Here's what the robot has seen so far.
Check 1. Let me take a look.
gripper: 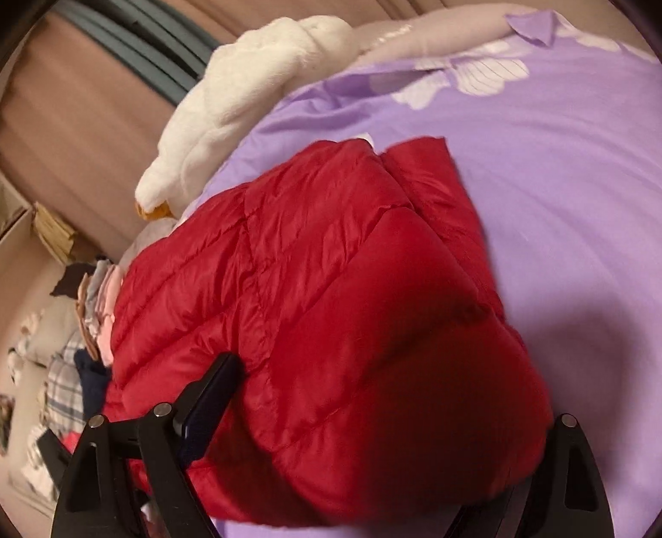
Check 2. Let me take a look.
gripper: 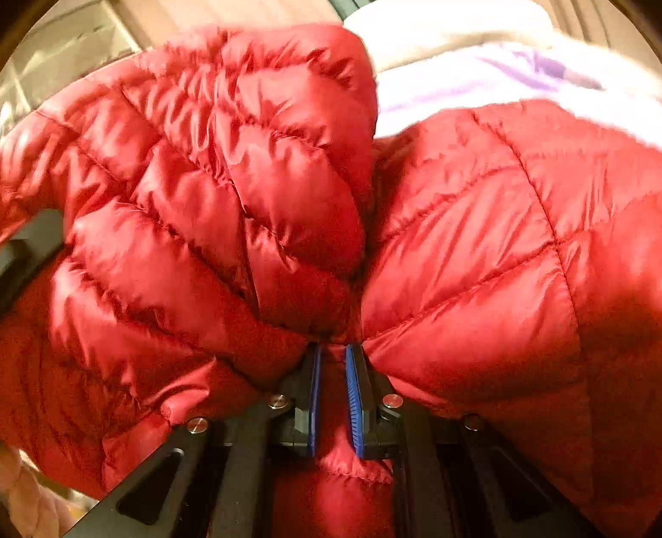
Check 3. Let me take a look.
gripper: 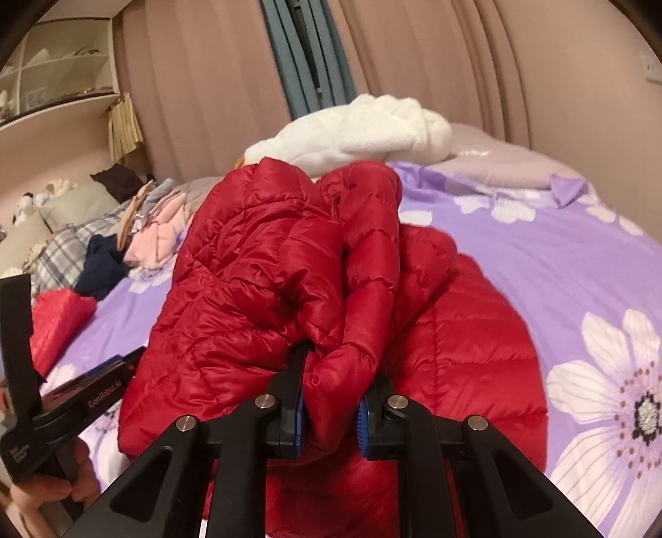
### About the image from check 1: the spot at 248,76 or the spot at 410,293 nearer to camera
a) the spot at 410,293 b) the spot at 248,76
a) the spot at 410,293

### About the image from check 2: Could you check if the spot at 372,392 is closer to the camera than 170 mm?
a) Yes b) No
a) Yes

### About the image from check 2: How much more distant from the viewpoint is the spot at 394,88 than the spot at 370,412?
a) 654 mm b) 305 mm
b) 305 mm

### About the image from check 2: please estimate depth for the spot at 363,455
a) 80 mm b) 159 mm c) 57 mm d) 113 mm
c) 57 mm

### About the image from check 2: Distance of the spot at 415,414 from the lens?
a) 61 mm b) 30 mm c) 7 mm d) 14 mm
a) 61 mm

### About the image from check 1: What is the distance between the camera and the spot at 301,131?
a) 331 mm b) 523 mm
a) 331 mm

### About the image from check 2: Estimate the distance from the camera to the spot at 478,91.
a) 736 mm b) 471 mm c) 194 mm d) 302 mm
d) 302 mm

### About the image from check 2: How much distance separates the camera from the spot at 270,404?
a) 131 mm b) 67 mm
b) 67 mm

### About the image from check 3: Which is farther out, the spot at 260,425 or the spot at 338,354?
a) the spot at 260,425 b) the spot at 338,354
b) the spot at 338,354

